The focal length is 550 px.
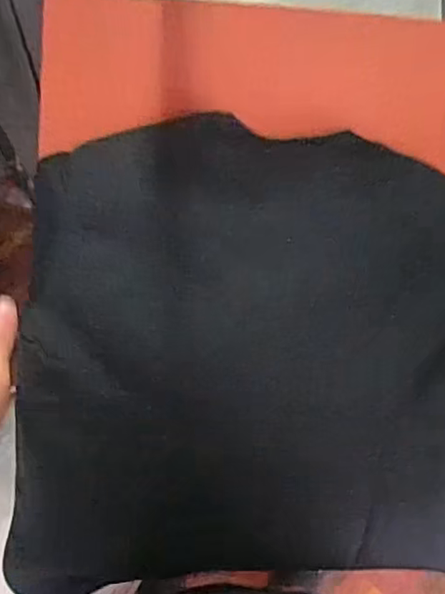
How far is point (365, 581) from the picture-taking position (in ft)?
3.879

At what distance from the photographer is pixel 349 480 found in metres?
0.459

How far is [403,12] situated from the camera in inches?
26.38

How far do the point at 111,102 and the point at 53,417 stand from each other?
1.011ft

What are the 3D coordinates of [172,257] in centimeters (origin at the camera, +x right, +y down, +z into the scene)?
(-4.1, -2.4, 50.6)

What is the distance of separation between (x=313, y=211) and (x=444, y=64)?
241mm

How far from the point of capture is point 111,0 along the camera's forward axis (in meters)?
0.622

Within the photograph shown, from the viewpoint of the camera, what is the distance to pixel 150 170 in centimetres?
53.9

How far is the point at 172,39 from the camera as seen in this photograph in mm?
624

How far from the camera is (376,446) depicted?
47.0 centimetres

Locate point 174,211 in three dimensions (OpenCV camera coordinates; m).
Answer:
(-0.039, -0.063, 0.521)

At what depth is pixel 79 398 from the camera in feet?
1.566

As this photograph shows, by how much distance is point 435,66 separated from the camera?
0.634 meters

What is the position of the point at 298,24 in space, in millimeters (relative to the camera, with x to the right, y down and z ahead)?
(82, -258, 657)

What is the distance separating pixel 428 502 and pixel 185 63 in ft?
1.581

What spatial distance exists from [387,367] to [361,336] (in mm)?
37
